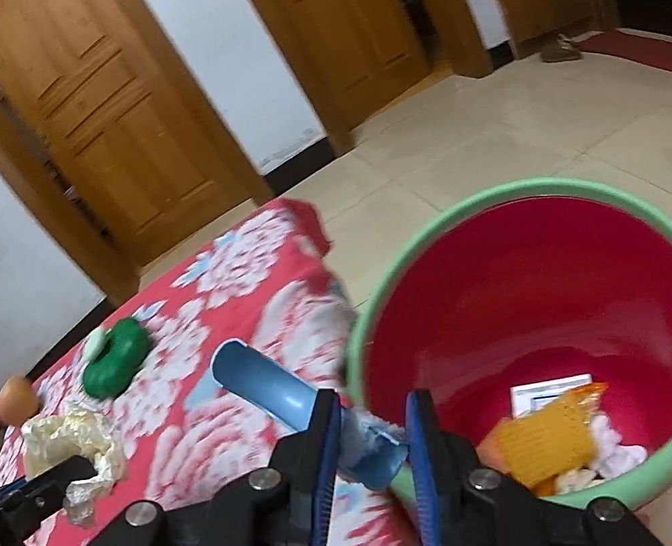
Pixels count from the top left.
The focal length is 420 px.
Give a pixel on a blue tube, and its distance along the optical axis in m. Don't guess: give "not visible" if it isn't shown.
(x=269, y=385), 0.14 m

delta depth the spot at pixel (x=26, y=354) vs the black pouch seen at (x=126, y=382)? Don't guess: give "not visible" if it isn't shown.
not visible

